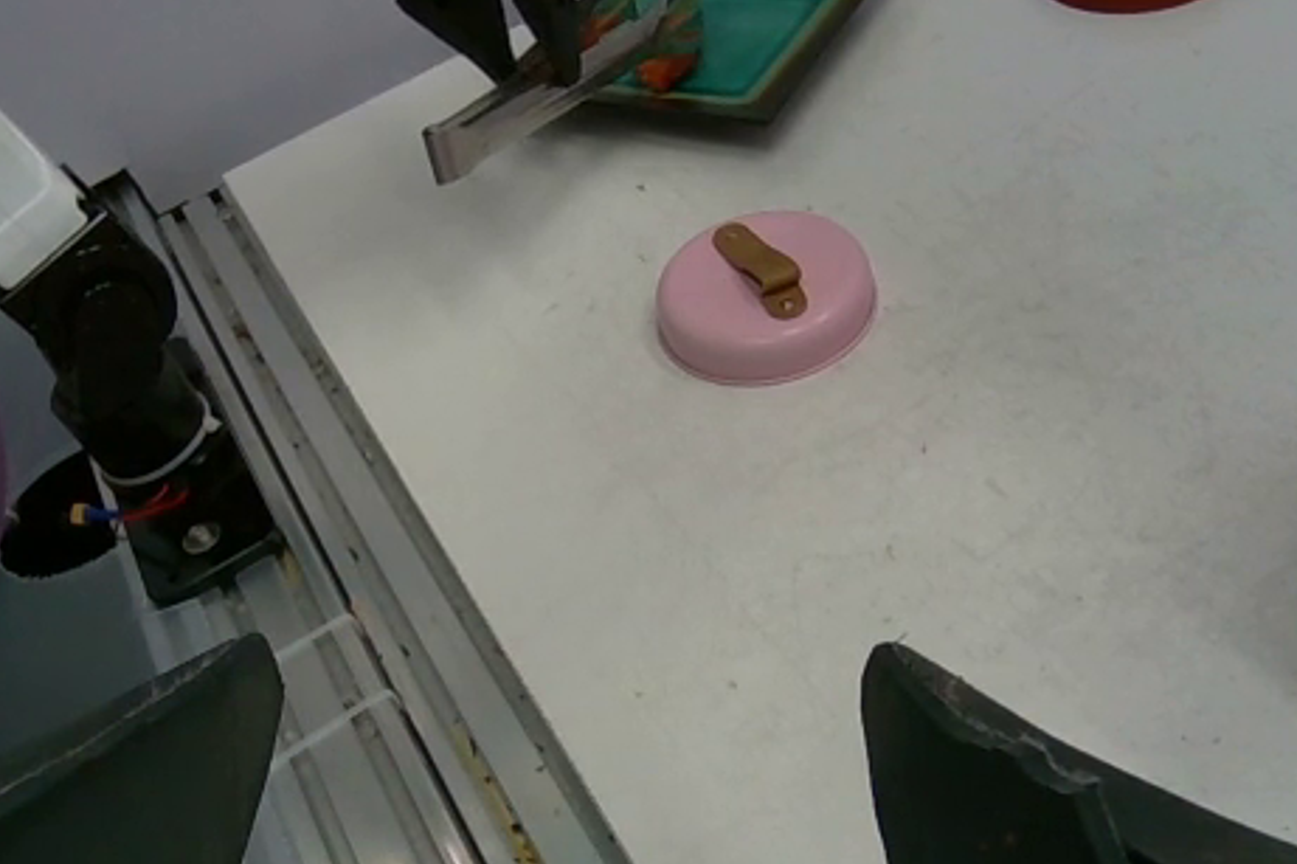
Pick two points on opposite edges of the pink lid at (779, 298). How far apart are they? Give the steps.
True size ≈ 10.4 cm
Opposite edges: (659, 298), (873, 298)
Size in pixels = 873 - 659 = 214 px
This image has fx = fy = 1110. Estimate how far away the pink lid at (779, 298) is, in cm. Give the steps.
Distance = focal length * true size / size in pixels = 1110 * 10.4 / 214 = 53.9 cm
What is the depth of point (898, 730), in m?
0.134
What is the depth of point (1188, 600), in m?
0.410
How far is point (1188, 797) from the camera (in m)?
0.367
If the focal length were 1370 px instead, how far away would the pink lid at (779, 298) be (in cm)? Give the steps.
Distance = focal length * true size / size in pixels = 1370 * 10.4 / 214 = 66.6 cm
